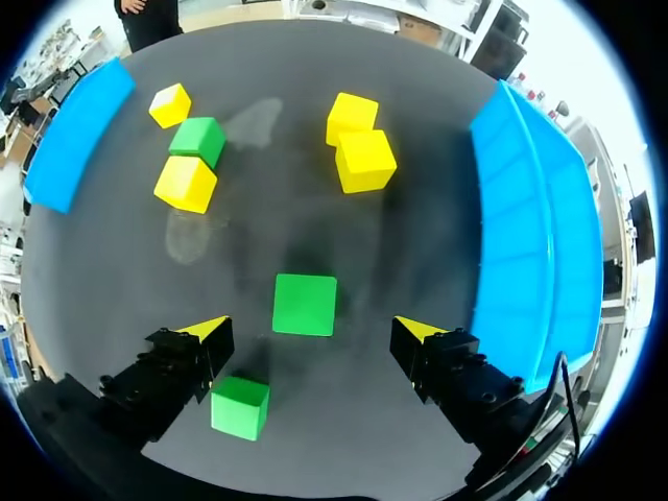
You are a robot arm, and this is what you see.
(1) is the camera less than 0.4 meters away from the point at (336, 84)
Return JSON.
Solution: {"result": true}
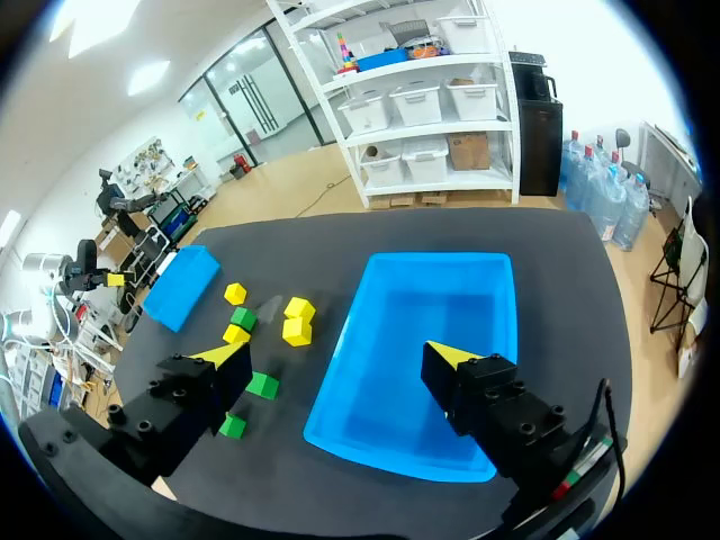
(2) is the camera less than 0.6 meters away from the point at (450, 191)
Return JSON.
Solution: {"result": false}
